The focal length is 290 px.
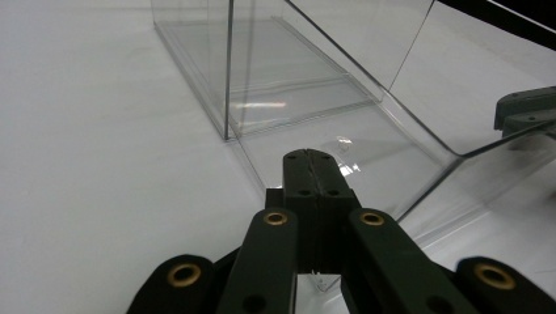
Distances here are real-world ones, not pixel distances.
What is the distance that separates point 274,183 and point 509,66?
42.1cm

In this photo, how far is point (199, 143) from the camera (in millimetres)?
194

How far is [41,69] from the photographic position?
22.0 cm

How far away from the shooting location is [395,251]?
0.060m

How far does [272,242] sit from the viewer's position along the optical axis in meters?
0.063

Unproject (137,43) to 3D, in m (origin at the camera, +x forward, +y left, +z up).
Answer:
(0.271, 0.135, 0.109)

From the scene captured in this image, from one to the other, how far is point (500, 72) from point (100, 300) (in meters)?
0.483

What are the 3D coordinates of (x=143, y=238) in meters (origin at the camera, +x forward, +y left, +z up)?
(0.142, 0.067, -0.041)

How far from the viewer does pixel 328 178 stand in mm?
87

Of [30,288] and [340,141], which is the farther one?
[340,141]

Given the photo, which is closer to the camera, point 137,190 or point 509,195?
point 137,190

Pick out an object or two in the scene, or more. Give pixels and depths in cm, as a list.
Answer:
- tray floor [366, 140]: 23.0 cm

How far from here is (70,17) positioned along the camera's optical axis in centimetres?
28.6

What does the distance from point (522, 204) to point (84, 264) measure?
0.906 ft

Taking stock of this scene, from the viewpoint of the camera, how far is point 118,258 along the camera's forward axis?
133 mm

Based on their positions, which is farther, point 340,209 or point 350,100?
point 350,100

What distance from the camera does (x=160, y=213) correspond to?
0.500ft

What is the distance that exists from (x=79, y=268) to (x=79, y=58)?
0.193m
